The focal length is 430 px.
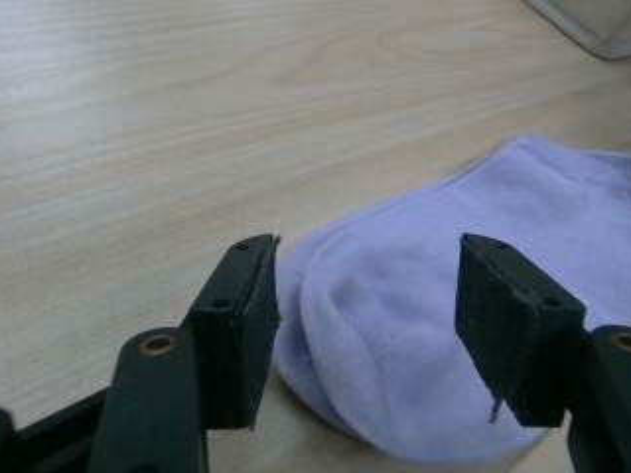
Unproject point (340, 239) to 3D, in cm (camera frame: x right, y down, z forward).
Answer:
(0.8, 0.1, 14.5)

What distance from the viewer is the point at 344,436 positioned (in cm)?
11.4

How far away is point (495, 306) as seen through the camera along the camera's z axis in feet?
0.264

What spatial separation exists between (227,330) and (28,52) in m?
0.165

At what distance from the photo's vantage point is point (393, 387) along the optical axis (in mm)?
122

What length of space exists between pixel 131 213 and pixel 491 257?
109 millimetres

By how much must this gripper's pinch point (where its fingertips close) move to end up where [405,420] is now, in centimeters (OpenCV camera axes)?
(1.0, 4.4, 0.5)

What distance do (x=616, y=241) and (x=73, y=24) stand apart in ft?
0.825

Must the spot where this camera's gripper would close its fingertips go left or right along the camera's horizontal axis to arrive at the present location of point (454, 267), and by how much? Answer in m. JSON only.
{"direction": "right", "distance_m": 0.033}

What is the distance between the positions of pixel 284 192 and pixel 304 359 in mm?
68

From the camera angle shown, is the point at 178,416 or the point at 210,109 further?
the point at 210,109

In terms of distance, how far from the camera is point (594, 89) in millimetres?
259

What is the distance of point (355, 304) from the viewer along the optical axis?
128 mm

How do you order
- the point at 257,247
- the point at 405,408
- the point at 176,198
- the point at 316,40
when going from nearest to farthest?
the point at 257,247, the point at 405,408, the point at 176,198, the point at 316,40

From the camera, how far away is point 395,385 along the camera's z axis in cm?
12.2

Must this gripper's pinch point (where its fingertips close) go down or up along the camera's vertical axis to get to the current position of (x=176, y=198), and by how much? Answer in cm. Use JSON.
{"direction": "up", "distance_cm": 2.0}

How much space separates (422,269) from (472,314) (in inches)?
2.00

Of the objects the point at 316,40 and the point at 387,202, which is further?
the point at 316,40

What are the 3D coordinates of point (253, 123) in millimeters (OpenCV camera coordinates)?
(-25, -46, 176)

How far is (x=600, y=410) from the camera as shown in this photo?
0.189ft

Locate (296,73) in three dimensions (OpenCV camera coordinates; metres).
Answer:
(-0.009, -0.076, 0.201)

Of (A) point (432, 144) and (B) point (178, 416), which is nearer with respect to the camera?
(B) point (178, 416)

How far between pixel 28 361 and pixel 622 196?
0.782ft

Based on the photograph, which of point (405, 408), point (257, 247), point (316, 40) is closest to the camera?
point (257, 247)

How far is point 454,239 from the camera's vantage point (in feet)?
0.522

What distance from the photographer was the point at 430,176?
0.181 meters

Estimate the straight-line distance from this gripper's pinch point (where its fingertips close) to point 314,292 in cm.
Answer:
1.7
